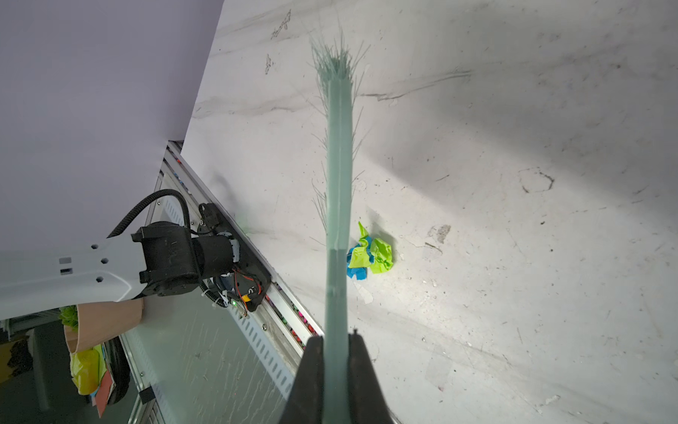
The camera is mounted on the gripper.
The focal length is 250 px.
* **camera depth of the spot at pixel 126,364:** 0.80 m
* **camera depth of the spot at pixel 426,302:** 0.27 m
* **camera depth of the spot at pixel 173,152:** 0.55 m
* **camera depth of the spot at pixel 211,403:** 0.48 m
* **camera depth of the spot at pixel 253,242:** 0.41 m
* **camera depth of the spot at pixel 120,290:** 0.27 m
